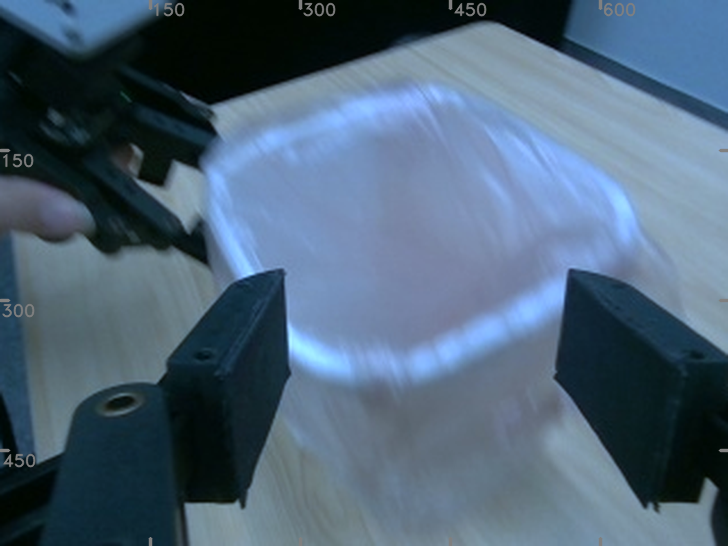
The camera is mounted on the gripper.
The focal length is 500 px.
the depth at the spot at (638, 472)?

Approximately 7.5 centimeters.

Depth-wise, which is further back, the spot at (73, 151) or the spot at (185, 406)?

That would be the spot at (73, 151).

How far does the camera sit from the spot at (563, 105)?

Around 49.7 centimeters.

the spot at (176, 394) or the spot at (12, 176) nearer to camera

The spot at (176, 394) is closer to the camera.

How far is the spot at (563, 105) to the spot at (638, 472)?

It's about 49.5 centimeters.

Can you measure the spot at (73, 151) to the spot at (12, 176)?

It comes to 2.7 centimeters.

